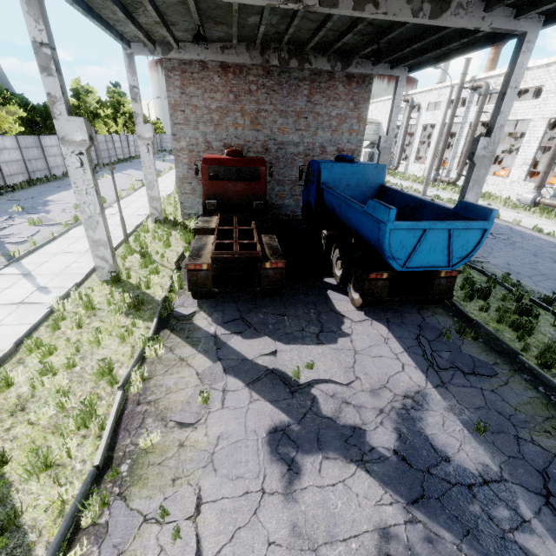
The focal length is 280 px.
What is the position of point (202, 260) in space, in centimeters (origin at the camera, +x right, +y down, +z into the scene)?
(-217, -51, 802)

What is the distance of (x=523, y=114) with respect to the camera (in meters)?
25.8

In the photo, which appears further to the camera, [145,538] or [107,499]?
[107,499]

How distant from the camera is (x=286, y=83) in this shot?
46.6ft

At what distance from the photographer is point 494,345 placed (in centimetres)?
730

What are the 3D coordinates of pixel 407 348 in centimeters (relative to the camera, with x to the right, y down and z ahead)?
(329, 179, 704)

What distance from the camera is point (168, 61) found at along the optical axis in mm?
13156

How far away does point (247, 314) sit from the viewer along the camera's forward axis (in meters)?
8.03

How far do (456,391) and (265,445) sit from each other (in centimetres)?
419

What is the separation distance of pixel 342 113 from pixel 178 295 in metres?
13.3

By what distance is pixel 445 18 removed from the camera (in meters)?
7.55

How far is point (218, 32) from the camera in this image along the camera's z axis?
11414mm

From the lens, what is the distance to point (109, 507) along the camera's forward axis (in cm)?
384

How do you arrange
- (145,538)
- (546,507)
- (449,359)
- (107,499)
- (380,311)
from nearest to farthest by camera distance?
(145,538) → (107,499) → (546,507) → (449,359) → (380,311)

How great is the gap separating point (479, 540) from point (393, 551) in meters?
1.21

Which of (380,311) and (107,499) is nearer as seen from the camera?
(107,499)

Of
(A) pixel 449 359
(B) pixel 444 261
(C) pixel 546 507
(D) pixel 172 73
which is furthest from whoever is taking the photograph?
(D) pixel 172 73

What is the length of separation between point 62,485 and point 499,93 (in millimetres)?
14299

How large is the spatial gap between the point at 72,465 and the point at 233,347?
3.48 meters

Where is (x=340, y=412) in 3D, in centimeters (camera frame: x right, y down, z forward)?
(121, 257, 533)

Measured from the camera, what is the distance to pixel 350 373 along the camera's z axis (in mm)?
6191

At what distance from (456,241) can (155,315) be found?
8.12m

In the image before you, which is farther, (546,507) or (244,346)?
(244,346)
